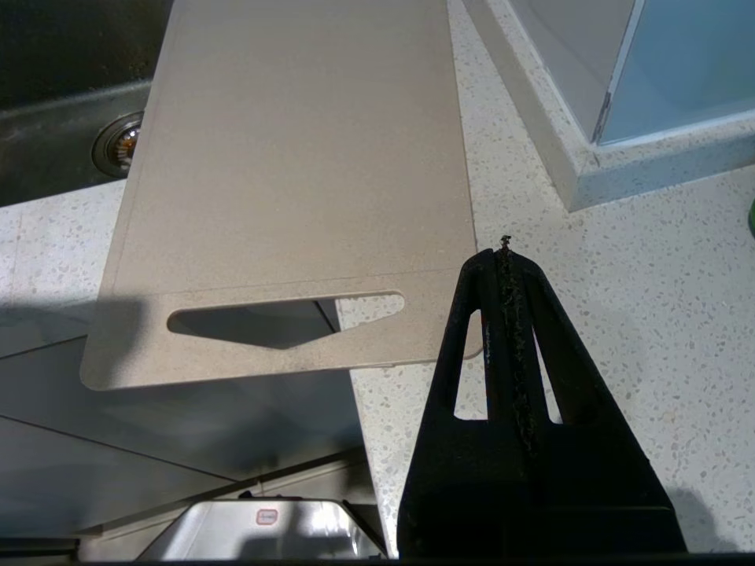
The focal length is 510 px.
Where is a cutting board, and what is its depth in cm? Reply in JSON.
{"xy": [297, 201], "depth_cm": 35.7}
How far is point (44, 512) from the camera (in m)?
0.808
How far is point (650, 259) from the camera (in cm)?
33.3
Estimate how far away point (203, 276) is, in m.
0.334
